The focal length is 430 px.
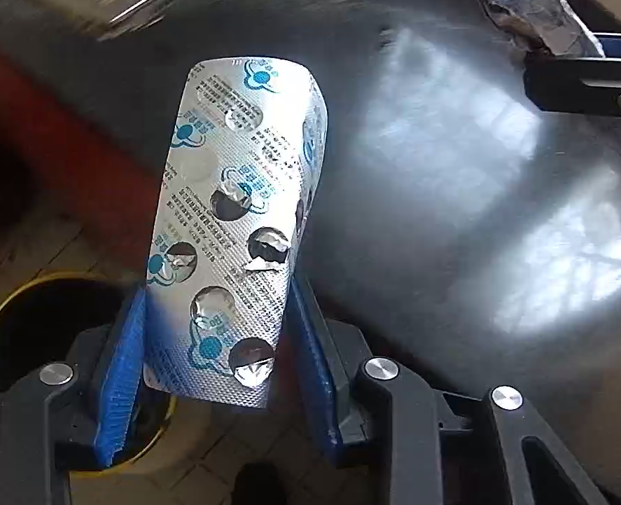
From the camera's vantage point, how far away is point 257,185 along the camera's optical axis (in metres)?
0.117

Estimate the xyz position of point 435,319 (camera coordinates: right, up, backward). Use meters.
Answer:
(0.075, -0.040, -0.246)

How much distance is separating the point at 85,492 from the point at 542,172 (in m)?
0.975

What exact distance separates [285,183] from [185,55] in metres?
0.217

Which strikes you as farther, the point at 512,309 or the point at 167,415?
the point at 167,415

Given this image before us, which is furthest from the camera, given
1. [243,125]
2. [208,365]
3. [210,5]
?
[210,5]

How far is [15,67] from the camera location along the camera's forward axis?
0.827 ft

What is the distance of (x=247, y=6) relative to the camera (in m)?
0.311

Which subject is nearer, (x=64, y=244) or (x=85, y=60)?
(x=85, y=60)

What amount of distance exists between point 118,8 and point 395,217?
26.2 cm

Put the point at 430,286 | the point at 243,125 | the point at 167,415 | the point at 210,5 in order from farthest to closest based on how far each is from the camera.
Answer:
1. the point at 167,415
2. the point at 210,5
3. the point at 430,286
4. the point at 243,125

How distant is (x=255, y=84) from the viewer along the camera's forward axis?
5.03 inches

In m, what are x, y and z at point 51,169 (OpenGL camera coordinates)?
(-0.451, 0.137, -0.648)

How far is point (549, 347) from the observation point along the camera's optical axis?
257 millimetres

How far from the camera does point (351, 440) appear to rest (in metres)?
0.074

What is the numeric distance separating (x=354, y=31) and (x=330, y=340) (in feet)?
1.000

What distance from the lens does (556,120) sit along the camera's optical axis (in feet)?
1.125

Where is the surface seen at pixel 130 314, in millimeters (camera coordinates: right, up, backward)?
(-43, -16, -99)

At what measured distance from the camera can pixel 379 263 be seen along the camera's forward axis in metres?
0.251

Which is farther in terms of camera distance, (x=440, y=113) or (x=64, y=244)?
(x=64, y=244)

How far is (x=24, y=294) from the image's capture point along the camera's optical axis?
0.428m

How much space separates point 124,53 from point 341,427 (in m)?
0.297

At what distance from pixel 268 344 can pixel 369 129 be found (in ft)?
0.705
